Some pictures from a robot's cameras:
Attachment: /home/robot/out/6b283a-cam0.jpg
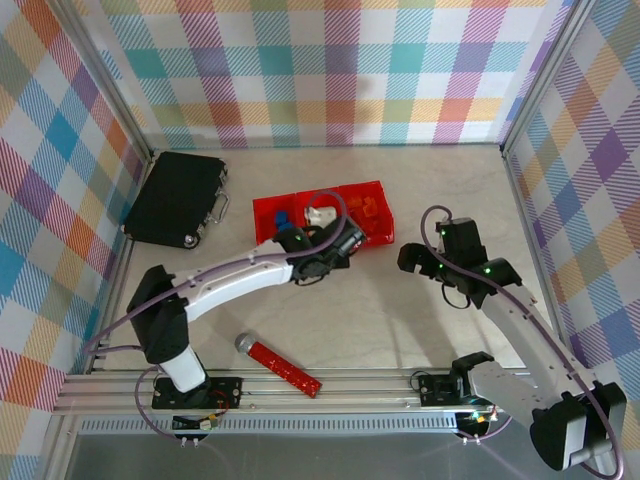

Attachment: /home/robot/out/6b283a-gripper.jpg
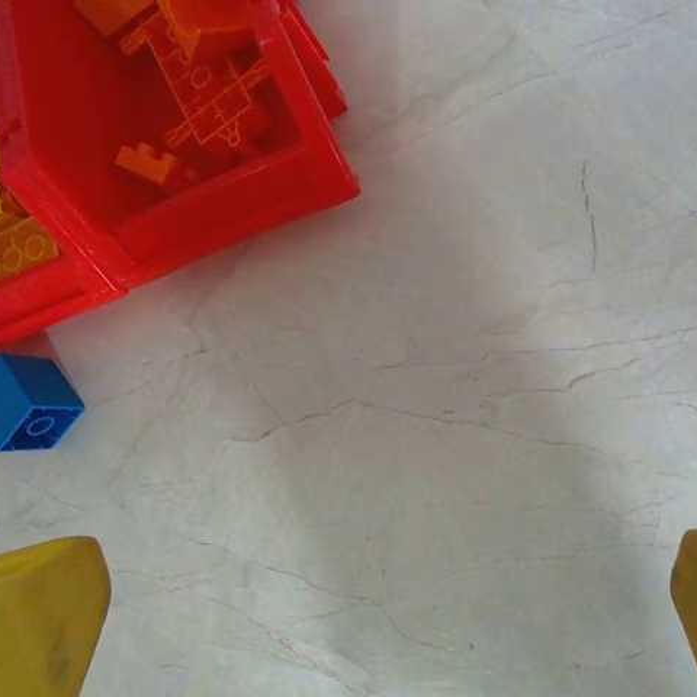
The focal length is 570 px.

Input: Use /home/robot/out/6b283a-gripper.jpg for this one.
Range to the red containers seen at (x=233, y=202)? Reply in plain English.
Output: Roughly 23.1 cm.
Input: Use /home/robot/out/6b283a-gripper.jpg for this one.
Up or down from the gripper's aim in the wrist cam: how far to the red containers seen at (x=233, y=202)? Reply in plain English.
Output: Nudge it 2.4 cm up.
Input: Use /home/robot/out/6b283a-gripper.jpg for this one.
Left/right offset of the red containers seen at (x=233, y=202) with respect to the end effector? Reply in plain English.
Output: Something like 6.2 cm to the left.
